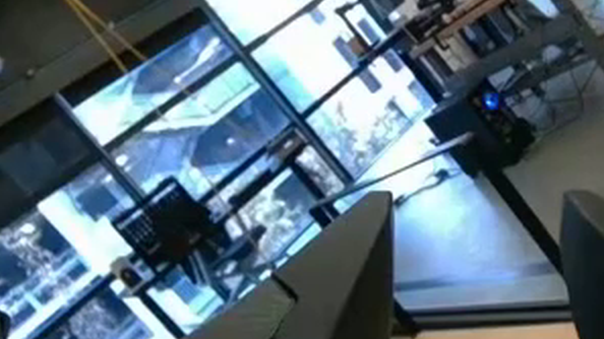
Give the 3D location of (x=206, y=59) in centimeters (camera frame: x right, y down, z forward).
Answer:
(-57.2, -69.0, 426.2)

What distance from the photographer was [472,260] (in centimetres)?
294.6

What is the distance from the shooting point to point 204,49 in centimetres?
426.4

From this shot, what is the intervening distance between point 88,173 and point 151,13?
40.49 inches

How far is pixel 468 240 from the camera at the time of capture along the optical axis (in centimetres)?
316.9

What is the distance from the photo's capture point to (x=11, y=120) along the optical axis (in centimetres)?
401.7

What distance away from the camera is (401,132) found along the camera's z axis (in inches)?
168.62

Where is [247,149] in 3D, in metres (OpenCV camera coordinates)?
(-0.318, -0.134, 4.256)

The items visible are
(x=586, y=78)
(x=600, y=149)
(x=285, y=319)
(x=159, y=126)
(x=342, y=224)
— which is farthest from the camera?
(x=159, y=126)

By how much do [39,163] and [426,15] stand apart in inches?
90.96

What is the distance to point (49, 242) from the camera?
4007 millimetres

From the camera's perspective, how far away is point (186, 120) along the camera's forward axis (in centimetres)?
421.6

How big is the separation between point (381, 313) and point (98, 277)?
162.40 inches

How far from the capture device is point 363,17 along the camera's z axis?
429.4cm

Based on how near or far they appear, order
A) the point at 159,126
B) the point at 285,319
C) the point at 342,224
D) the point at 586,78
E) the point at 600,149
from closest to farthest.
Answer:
the point at 285,319, the point at 342,224, the point at 600,149, the point at 586,78, the point at 159,126

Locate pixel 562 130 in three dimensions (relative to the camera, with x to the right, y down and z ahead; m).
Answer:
(1.421, -0.207, 3.439)

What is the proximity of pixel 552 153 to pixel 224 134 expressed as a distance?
6.562ft

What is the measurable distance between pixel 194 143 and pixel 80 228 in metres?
0.78

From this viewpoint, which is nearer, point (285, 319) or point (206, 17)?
point (285, 319)

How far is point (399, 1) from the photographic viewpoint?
409.8 cm

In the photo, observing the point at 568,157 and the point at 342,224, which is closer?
the point at 342,224

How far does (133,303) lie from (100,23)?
5.403ft
